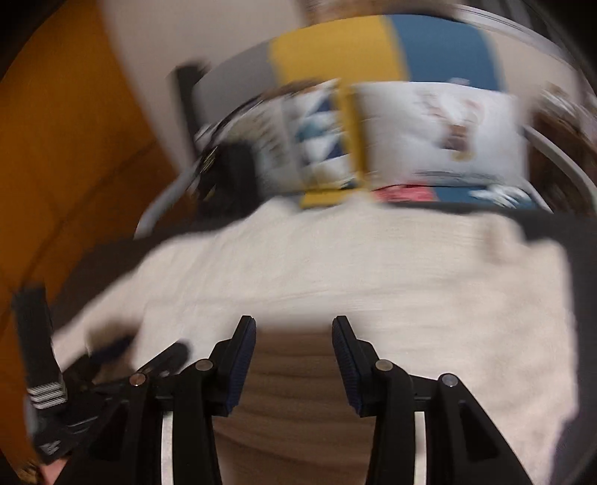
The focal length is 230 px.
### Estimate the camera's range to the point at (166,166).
1181 mm

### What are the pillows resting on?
They are resting on a chair with a striped, multicoloured cover.

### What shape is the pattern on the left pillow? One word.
Triangles

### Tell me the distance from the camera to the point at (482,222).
146 mm

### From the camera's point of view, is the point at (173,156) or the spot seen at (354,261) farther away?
the point at (173,156)

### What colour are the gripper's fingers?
The gripper's fingers are black.

